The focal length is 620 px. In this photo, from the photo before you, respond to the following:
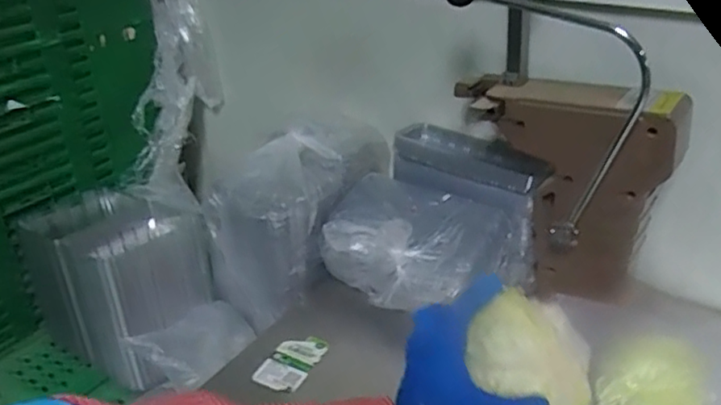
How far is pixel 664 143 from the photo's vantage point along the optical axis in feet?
2.164

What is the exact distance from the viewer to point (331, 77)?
107.4 cm

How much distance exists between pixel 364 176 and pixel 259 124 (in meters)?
0.353

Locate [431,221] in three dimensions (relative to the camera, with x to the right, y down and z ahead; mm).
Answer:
(95, 25, 821)

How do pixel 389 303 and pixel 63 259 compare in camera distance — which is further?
pixel 63 259

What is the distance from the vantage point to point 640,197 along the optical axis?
70.6cm

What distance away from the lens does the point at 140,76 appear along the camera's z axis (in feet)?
3.773

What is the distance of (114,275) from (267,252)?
22.6 centimetres

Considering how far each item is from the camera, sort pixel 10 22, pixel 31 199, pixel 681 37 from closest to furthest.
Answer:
pixel 681 37, pixel 10 22, pixel 31 199

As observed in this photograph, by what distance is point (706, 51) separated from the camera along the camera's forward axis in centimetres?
73.9

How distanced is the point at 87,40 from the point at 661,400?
3.160ft

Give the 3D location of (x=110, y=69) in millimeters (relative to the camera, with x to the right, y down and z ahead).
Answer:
(-441, -234, 1085)

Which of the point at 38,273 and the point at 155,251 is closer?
the point at 155,251

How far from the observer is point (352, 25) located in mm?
977

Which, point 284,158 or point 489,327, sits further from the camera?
point 284,158

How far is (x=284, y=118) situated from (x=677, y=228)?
688 mm

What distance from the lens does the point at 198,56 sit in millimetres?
1082

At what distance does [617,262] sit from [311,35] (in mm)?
587

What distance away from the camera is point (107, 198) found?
104.7 centimetres

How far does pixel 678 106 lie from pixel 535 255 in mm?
255

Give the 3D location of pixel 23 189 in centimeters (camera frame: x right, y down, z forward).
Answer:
(-56.6, -2.2, 103.5)

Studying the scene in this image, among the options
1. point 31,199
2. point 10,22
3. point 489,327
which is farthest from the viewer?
point 31,199

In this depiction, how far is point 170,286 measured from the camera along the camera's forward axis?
0.944m
